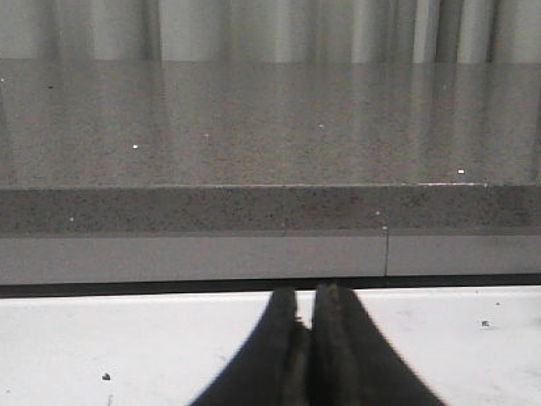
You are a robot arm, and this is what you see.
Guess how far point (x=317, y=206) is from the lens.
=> approximately 51.4 centimeters
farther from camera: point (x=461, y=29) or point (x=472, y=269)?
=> point (x=461, y=29)
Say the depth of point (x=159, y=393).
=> approximately 42.4 centimeters
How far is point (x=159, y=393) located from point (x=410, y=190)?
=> approximately 24.2 centimeters
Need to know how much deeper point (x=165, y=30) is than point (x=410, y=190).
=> approximately 59.2 centimeters
